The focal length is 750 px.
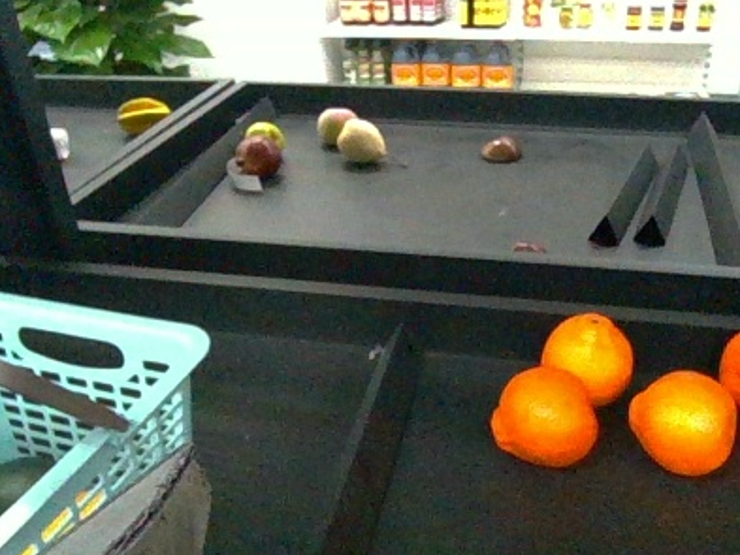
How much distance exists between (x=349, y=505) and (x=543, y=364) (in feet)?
0.87

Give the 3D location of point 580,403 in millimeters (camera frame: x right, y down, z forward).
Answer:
(192, 115, 664)

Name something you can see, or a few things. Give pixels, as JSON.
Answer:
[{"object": "basket", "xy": [83, 352]}]

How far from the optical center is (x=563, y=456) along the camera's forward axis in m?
0.65

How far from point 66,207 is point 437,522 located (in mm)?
621

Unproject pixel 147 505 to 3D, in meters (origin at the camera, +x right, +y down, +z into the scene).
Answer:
(-0.025, 0.026, 0.088)

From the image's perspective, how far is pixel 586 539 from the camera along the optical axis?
607 mm

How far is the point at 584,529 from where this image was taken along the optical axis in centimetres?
61.4

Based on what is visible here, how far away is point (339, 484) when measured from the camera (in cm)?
59.8

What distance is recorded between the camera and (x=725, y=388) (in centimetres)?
70.4

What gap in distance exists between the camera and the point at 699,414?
62.2 cm

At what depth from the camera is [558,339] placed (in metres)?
0.74

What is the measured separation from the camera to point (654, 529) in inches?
23.81
